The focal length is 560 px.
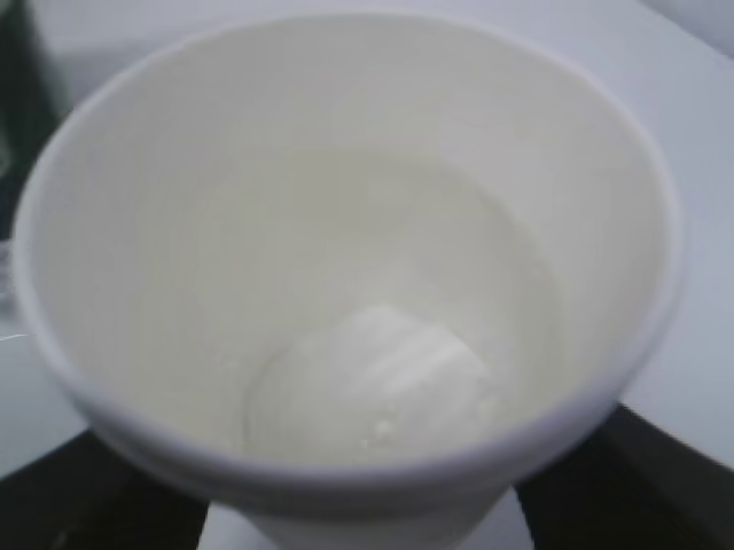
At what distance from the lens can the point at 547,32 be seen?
33.7cm

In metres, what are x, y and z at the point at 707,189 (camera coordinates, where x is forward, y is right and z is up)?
(0.256, 0.152, 0.029)

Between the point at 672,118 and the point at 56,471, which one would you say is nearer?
the point at 56,471

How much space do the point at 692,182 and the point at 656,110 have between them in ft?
0.183

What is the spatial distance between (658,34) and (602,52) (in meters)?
0.053

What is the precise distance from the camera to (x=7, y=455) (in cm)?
14.7

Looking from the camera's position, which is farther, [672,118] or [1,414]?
[672,118]

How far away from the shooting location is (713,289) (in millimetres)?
216

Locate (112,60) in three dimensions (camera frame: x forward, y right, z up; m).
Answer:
(0.274, -0.124, 0.094)

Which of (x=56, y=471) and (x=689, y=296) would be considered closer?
(x=56, y=471)

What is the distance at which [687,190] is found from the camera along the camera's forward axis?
0.832 ft

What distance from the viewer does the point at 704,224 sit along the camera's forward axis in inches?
9.43

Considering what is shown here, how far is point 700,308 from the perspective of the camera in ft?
0.684

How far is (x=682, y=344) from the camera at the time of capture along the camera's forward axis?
0.646ft

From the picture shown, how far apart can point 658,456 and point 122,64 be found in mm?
278

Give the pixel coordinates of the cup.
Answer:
(345, 229)

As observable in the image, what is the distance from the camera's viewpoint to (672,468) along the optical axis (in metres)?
0.071

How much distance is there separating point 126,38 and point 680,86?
0.296m
